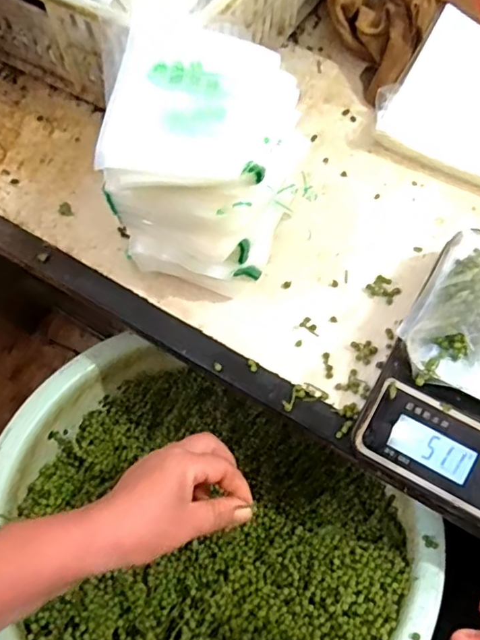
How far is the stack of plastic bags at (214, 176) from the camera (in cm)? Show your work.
Edges: (233, 36), (160, 273)
Actual span ≈ 20.3 cm
Span in pixels = √((233 - 160)² + (273 - 36)²) = 248 px
Focal length ≈ 540 px
Distance from the camera = focal length × actual span / span in pixels = 540 × 20.3 / 248 = 44.2 cm
